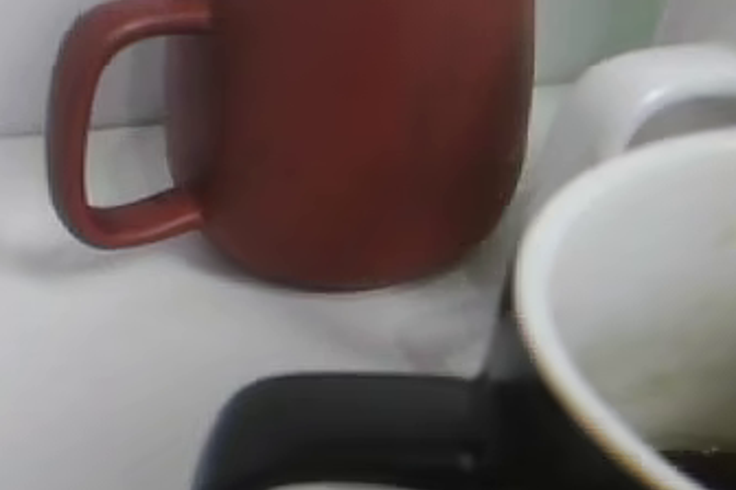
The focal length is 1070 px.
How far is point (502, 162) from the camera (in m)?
0.252
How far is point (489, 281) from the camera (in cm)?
25.9
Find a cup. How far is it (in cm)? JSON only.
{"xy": [347, 18], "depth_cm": 21.4}
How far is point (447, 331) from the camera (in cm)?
24.2
